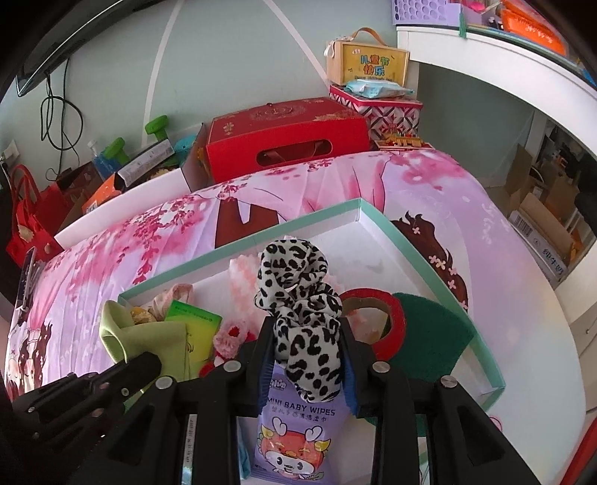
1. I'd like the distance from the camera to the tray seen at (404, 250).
7.8 inches.
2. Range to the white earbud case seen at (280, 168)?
No white earbud case visible.
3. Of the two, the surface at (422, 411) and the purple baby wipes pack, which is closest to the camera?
The surface at (422, 411).
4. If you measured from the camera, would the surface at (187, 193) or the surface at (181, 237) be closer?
The surface at (181, 237).
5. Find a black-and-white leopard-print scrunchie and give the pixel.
(298, 295)
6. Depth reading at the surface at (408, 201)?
10.5 inches.
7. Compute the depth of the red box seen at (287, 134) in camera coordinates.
15.5 inches.
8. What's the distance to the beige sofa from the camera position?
Not in view.
